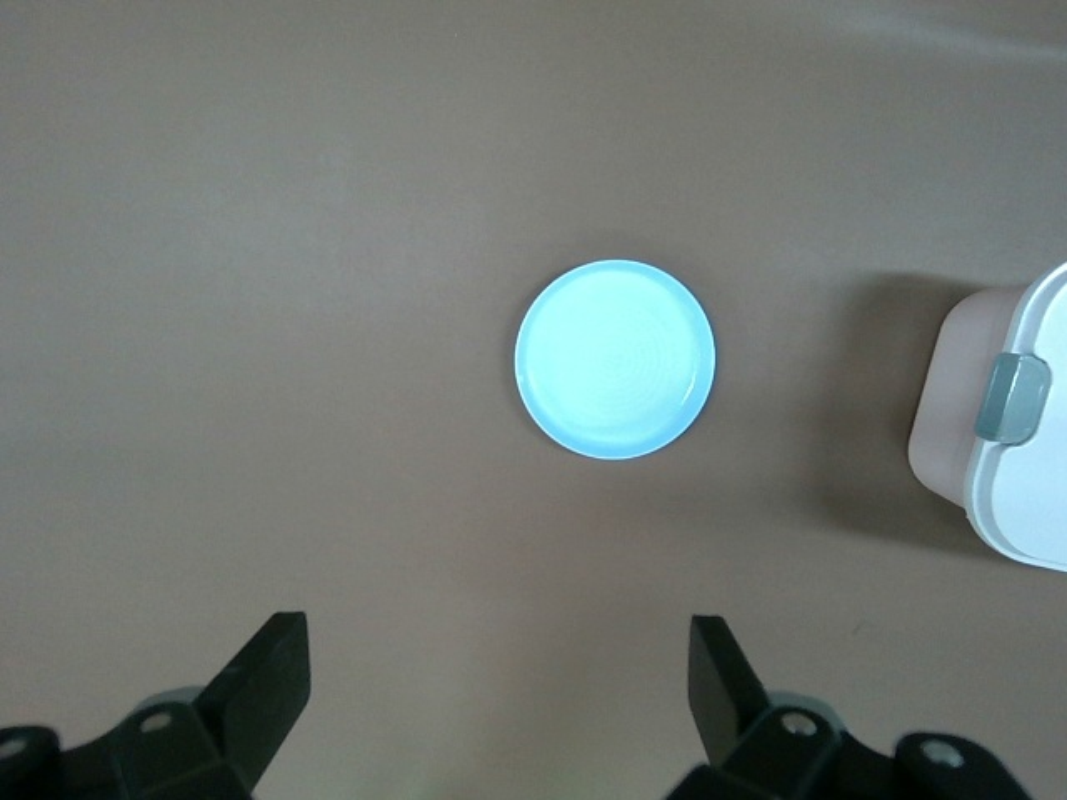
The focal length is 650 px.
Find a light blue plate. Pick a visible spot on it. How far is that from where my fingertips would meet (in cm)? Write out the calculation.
Where the fingertips would meet: at (498, 651), depth ≈ 16.4 cm
Light blue plate: at (617, 342), depth ≈ 61.1 cm
Ahead = object depth − fingertip depth = 61.1 − 16.4 = 44.7 cm
Right of the fingertips ≈ 8.5 cm
Down from the fingertips ≈ -12.3 cm
Straight-line distance = √(ahead² + right² + down²) = √(44.7² + 8.5² + (-12.3)²) = 47.1 cm
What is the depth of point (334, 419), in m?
0.63
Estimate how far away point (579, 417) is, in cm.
62.2
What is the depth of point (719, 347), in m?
0.62
